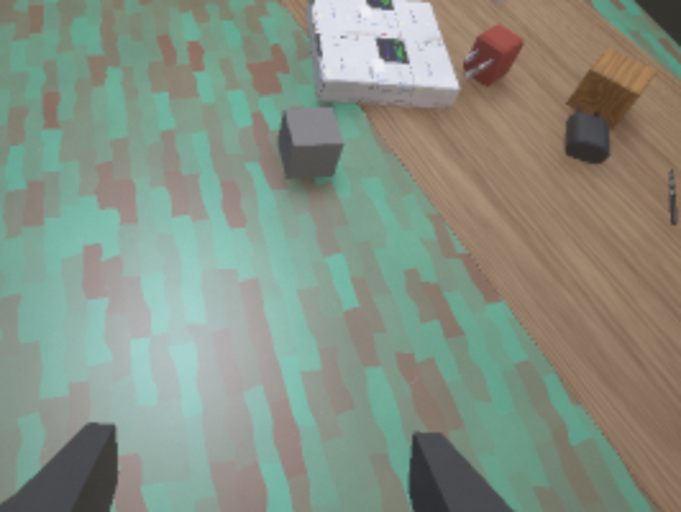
Say the depth of the block at column 308, row 142. -> About 35.6cm.
Need the closer of the cube at column 610, row 85 and the point at column 172, row 400 to the camera. -> The point at column 172, row 400.
Please identify which of the plug at column 587, row 136 and the point at column 52, row 144 is nearest the camera. -> The point at column 52, row 144.
Is the separation between the box at column 377, row 52 and the camera under 30cm? Reply YES or NO. -> NO.
The charger at column 492, row 55 is how far from the camera? -> About 44.4cm.
